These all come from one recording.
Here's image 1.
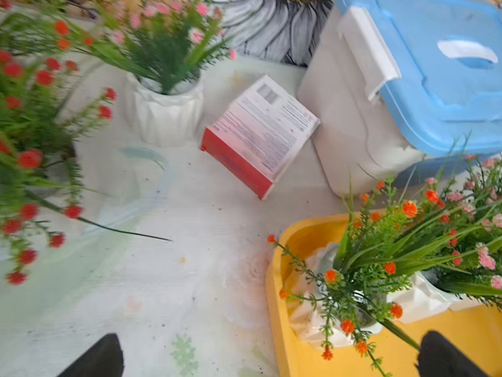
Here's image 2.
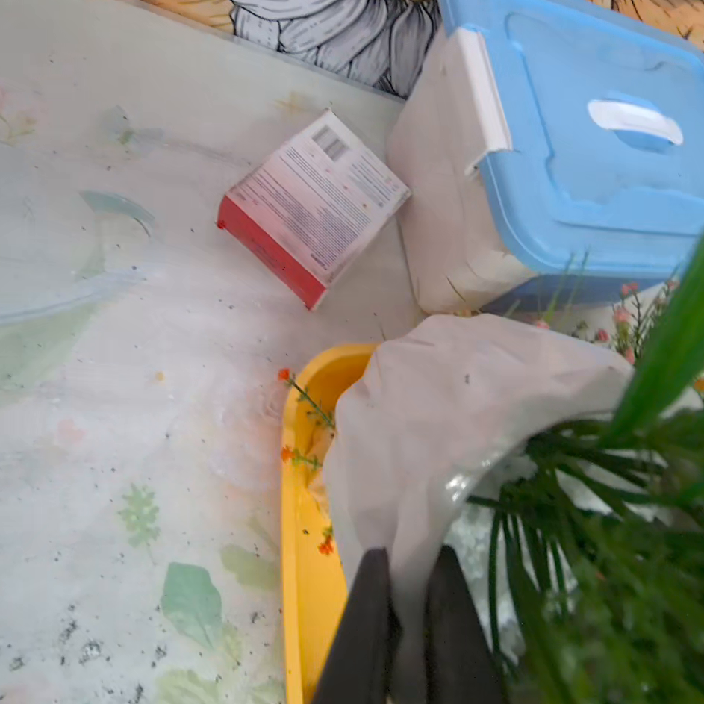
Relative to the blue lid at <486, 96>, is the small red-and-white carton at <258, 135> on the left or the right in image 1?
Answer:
left
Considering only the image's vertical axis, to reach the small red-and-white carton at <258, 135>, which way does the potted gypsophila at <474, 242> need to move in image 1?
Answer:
up
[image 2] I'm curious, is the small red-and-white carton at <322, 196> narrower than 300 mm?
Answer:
yes
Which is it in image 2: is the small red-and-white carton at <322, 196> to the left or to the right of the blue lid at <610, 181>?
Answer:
left
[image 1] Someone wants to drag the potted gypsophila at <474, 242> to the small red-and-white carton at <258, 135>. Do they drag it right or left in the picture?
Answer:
left
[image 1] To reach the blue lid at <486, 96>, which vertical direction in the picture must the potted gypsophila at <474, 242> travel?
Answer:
up
